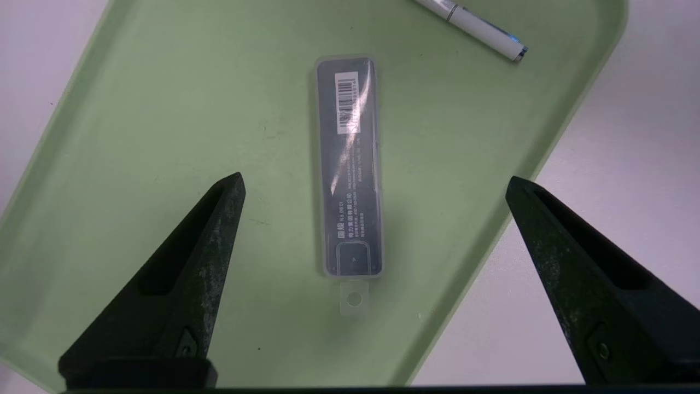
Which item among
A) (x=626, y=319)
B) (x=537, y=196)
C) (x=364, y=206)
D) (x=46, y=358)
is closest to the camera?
(x=626, y=319)

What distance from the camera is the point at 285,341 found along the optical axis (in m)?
0.22

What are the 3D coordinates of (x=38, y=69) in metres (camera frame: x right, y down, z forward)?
(-0.207, -0.087, 0.233)

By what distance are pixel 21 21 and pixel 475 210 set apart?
1.049ft

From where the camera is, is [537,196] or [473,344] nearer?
[537,196]

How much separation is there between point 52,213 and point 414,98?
0.25 meters

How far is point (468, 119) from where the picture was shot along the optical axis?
20.6 centimetres

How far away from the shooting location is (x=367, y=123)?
197 millimetres

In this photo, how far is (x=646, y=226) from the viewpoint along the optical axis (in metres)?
0.20

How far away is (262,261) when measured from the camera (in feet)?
0.72

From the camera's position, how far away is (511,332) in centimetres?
20.7

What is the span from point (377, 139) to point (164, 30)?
0.502 ft

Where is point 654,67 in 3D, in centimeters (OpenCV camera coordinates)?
(17.2, -7.4, 19.6)

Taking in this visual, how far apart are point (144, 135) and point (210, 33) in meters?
0.08

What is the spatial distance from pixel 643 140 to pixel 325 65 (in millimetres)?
186

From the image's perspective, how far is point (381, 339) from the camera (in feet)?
0.70

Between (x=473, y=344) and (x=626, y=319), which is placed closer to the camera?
(x=626, y=319)

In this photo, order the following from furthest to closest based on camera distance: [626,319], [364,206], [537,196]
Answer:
[364,206], [537,196], [626,319]

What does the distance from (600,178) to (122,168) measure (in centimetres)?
29.2

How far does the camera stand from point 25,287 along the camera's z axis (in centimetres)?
23.4

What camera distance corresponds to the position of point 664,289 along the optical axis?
7.4 centimetres

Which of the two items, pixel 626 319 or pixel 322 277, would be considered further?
pixel 322 277

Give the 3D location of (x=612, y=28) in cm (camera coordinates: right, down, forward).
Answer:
(14.9, -9.7, 19.8)
